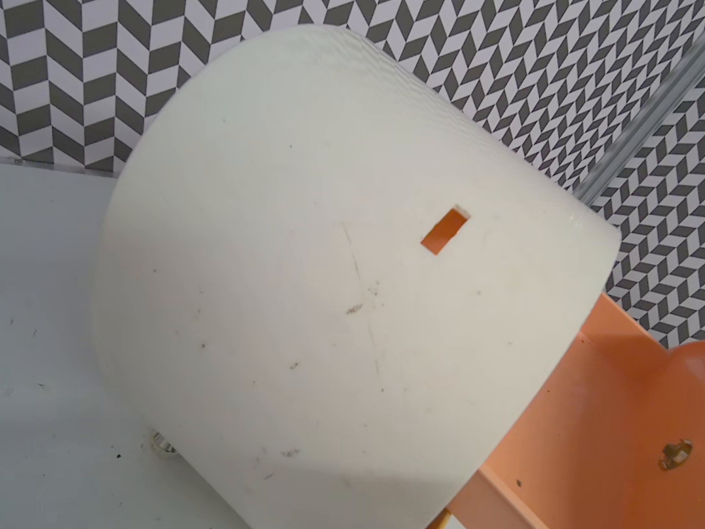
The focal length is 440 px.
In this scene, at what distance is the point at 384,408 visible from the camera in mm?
143

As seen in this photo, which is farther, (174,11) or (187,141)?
(174,11)

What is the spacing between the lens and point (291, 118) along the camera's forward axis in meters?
0.177

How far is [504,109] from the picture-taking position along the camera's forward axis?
663mm

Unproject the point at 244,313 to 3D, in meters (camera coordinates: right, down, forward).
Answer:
(-0.039, 0.018, 0.162)

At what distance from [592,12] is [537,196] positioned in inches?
21.78

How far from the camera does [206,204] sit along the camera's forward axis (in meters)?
0.170

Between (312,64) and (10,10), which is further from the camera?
(10,10)

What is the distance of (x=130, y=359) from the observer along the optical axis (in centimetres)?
19.8

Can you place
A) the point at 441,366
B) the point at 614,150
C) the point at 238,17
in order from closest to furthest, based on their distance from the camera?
1. the point at 441,366
2. the point at 238,17
3. the point at 614,150

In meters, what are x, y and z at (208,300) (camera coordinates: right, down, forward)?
(-0.054, 0.014, 0.167)

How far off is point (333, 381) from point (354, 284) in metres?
0.033

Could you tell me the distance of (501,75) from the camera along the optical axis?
620 millimetres

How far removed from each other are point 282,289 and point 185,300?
0.043m

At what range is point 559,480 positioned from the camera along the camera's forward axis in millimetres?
191

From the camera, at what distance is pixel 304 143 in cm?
17.2

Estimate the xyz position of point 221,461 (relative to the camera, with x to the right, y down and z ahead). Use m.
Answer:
(-0.057, 0.082, 0.186)

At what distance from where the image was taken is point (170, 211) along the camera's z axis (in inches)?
6.82

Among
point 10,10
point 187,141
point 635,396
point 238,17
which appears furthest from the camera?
point 238,17

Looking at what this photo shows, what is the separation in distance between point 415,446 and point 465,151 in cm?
11.4

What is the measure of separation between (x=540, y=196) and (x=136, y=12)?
38.5cm

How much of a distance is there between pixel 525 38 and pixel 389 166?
0.524 metres

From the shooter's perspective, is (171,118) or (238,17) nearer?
(171,118)
